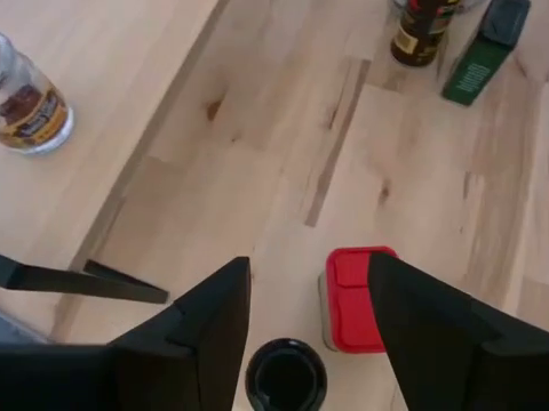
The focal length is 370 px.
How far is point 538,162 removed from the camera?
1.135 ft

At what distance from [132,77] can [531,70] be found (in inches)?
15.45

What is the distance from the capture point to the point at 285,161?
354mm

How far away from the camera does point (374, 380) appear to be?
287 millimetres

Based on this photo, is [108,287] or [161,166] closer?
[108,287]

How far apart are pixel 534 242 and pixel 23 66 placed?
387 mm

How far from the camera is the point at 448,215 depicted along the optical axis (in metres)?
0.33

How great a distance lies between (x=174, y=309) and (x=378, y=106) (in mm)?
347

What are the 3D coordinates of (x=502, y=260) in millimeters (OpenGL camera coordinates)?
(196, -48, -315)

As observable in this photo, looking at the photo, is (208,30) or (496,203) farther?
(496,203)

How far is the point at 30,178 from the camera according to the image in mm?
194

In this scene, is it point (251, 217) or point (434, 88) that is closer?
point (251, 217)

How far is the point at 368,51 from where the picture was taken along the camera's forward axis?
39.7cm

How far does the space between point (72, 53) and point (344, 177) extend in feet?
0.77

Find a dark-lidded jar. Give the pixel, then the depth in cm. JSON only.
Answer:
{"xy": [286, 375], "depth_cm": 19.4}

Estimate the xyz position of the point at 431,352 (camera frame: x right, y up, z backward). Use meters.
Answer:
(0.030, -0.028, -0.069)

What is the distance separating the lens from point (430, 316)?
0.230 ft

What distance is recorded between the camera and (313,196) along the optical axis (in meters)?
0.34
